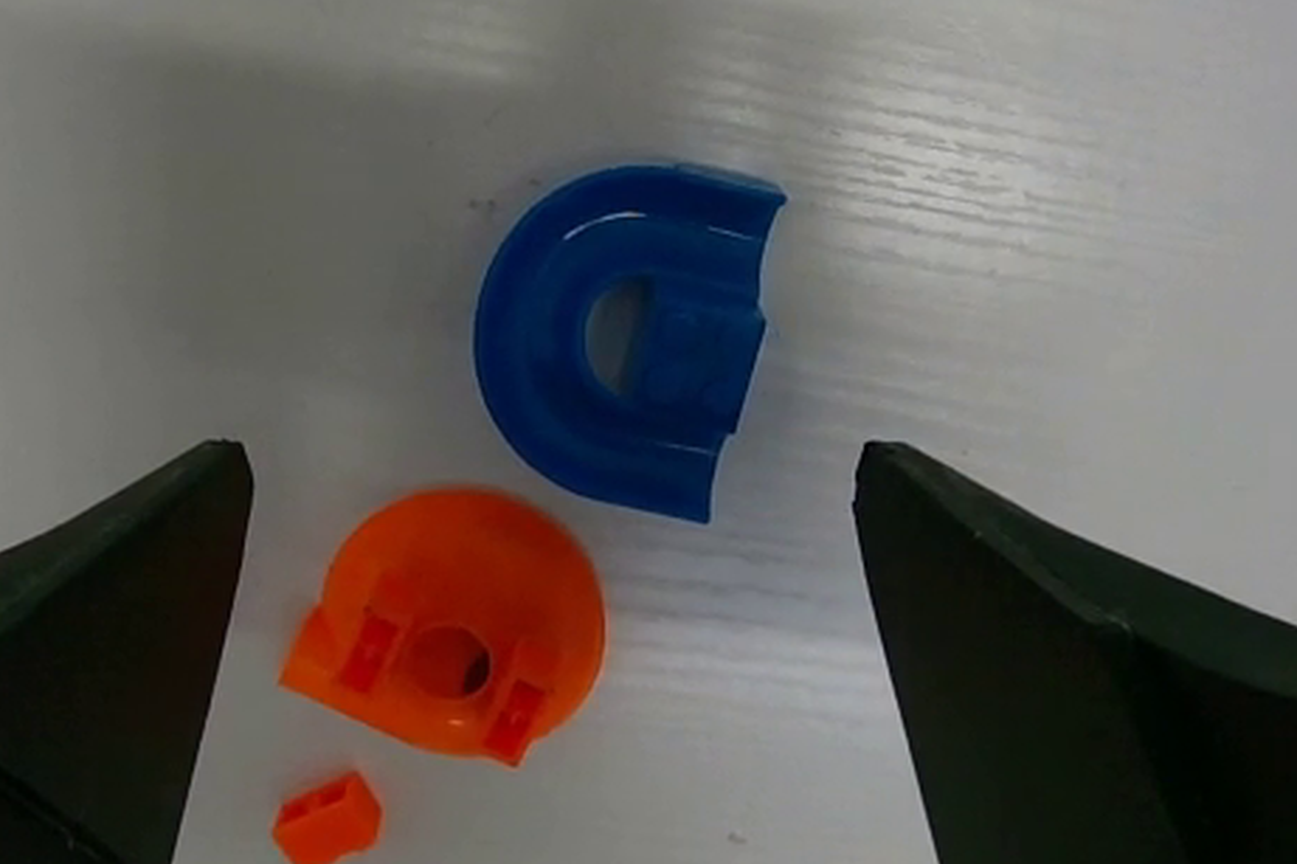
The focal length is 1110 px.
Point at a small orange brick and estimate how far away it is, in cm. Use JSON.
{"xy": [327, 820], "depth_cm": 19.0}
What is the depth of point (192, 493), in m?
0.126
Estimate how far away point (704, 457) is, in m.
0.162
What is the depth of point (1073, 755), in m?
0.087
